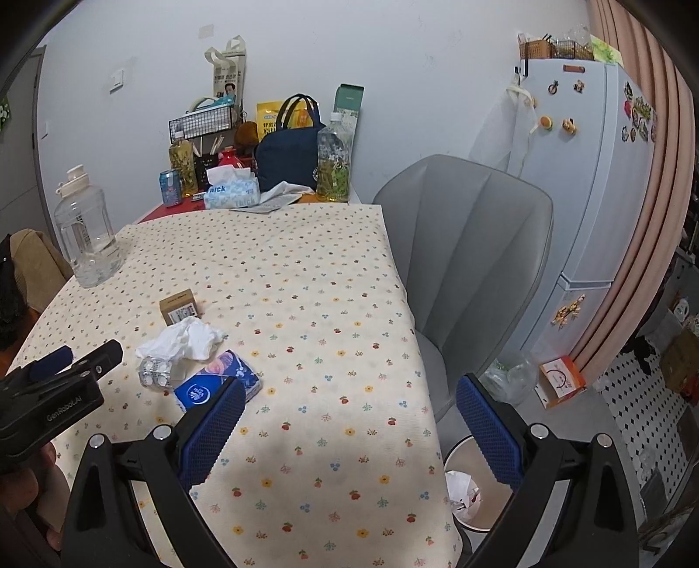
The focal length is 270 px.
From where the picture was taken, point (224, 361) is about 228 millimeters away.
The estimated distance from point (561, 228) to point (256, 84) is 1254 millimeters.
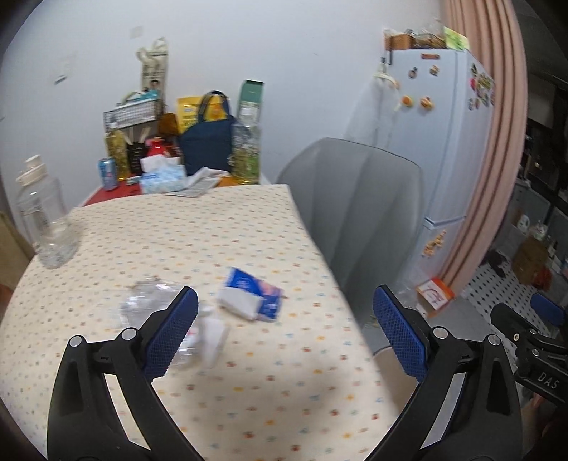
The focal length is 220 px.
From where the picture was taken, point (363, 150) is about 644 millimeters away.
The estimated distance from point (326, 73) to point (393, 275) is 996 millimeters.
